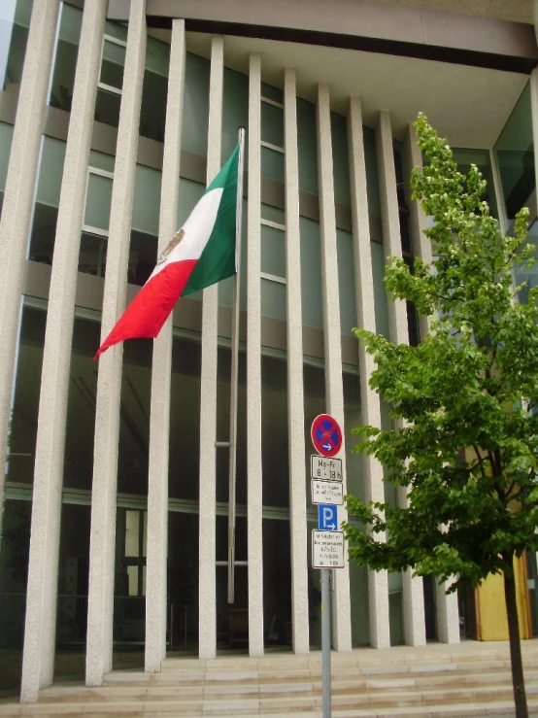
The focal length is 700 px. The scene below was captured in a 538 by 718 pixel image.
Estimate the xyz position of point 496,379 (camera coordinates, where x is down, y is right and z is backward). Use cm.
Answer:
(25, 281, -861)

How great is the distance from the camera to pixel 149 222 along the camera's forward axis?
1434cm

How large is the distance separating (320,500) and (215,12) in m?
12.3

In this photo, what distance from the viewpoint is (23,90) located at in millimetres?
13477

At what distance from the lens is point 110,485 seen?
11953 millimetres

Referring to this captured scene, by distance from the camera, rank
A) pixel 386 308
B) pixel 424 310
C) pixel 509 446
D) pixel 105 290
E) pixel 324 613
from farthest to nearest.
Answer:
1. pixel 386 308
2. pixel 105 290
3. pixel 424 310
4. pixel 509 446
5. pixel 324 613

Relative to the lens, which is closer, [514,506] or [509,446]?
[509,446]

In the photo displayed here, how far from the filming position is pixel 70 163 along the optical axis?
13258 mm

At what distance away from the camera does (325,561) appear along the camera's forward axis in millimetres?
6855

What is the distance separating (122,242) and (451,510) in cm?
810

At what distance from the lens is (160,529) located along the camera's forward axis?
1202cm

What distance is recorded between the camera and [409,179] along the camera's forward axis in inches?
707

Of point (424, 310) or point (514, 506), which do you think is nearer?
point (424, 310)

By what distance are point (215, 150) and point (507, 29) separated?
25.3 ft

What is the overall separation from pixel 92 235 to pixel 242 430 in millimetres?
4868

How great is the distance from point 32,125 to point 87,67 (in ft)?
5.62

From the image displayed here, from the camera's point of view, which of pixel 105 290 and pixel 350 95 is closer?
pixel 105 290

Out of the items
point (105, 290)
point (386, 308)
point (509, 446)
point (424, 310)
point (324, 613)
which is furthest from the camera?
point (386, 308)

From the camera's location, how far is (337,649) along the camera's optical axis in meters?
13.2

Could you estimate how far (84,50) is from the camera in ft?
46.1

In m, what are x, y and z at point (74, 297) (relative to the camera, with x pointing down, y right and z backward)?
(-1.13, -3.59, -12.87)

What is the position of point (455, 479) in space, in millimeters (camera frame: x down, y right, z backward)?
(1469, 2280, -8523)

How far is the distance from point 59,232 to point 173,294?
2758mm
